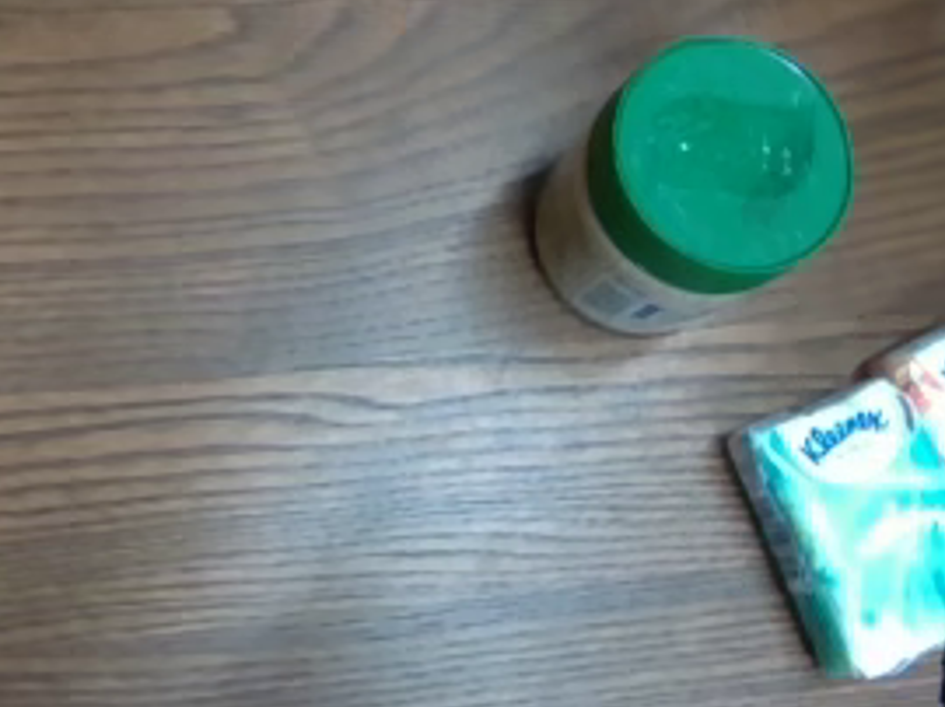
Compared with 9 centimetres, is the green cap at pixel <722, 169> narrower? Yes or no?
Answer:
Yes
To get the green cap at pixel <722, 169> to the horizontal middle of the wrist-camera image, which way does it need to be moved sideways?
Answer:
Left
